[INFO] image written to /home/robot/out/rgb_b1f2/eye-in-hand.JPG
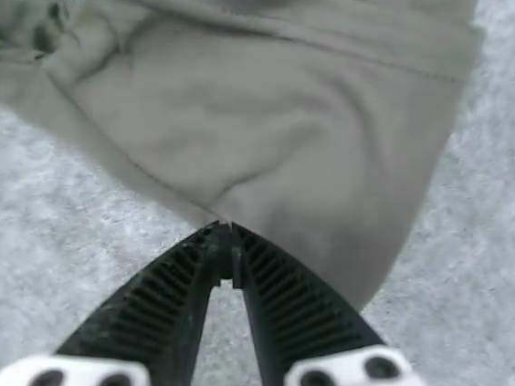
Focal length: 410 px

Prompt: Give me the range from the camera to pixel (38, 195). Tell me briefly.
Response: Approximately 16.6 cm.

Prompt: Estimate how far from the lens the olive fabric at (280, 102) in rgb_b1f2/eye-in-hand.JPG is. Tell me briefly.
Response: About 15.4 cm.

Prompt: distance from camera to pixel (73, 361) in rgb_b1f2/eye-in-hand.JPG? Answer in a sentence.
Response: Pixel (73, 361) in rgb_b1f2/eye-in-hand.JPG sits about 7.7 cm away.

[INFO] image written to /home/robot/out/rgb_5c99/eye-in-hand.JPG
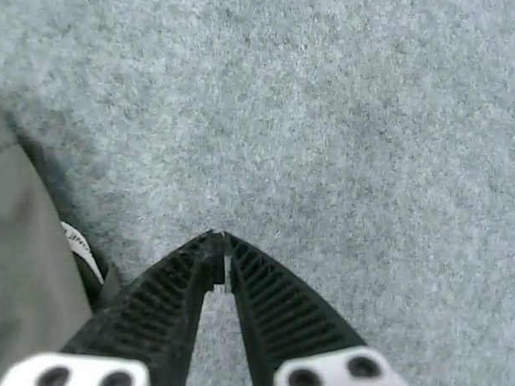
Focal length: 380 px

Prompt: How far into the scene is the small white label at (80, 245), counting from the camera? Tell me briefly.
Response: Estimated at 15.7 cm.

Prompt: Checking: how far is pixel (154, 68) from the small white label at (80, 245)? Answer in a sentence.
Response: That's roughly 8.5 cm.

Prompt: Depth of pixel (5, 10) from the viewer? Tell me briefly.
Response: Around 15.7 cm.

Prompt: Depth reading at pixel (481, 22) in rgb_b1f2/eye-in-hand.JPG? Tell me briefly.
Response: 15.6 cm.

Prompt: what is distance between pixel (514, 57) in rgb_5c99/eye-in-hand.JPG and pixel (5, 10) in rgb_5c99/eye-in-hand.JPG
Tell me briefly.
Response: Close to 29.1 cm.

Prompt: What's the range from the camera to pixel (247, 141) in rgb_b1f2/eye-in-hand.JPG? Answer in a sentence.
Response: It's 15.8 cm away.

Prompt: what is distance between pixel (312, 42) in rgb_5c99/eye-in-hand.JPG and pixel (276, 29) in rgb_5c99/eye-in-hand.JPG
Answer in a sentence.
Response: I'd say 2.1 cm.

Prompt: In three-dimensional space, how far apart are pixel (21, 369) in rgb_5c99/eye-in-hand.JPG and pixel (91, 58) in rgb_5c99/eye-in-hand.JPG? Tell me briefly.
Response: Straight line: 13.6 cm.

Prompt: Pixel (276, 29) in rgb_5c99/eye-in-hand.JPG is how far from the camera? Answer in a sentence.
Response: That's 19.8 cm.

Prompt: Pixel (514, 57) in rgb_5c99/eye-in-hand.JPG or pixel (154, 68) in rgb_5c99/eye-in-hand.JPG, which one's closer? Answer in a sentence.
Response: Pixel (154, 68) in rgb_5c99/eye-in-hand.JPG is nearer the lens.

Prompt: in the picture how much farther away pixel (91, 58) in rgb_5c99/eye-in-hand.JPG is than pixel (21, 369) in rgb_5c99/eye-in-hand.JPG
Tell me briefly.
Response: 9.5 cm.

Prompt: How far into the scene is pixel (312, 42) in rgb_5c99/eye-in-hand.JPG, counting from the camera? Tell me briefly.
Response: Roughly 20.5 cm from the viewpoint.

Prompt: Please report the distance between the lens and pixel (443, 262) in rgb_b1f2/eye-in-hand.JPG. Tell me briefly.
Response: Estimated at 19.9 cm.

